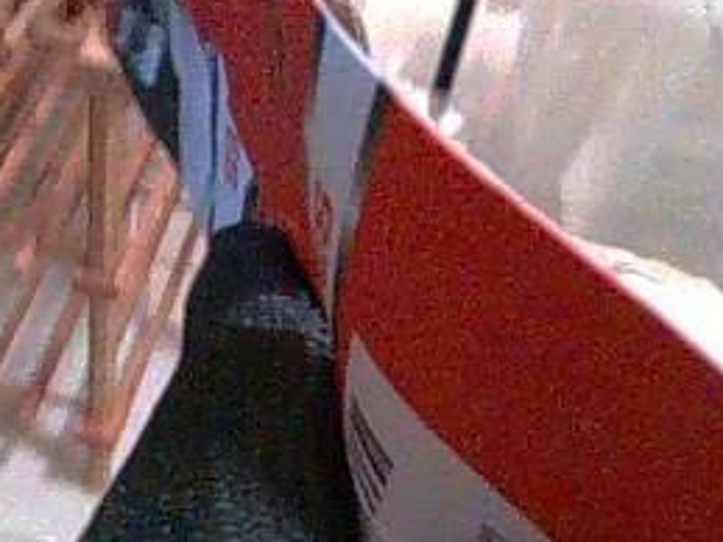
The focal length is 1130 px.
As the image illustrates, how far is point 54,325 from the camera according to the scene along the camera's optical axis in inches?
38.50

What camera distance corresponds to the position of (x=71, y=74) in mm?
626

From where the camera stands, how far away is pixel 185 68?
0.353 ft

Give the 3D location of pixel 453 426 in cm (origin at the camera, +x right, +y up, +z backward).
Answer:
(0.5, -0.8, -5.9)

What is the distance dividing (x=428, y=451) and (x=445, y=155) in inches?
0.61

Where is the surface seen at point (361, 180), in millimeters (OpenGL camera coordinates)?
(0, 5, -63)

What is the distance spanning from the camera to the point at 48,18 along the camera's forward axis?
0.628 metres

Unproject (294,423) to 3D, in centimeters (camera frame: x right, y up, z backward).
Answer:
(-0.4, -0.9, -6.7)

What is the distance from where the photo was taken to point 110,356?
2.560 feet

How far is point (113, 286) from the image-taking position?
728mm

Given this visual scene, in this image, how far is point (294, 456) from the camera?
6.5 centimetres

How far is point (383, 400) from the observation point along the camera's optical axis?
0.063 metres

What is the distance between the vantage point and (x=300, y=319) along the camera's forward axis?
0.246ft
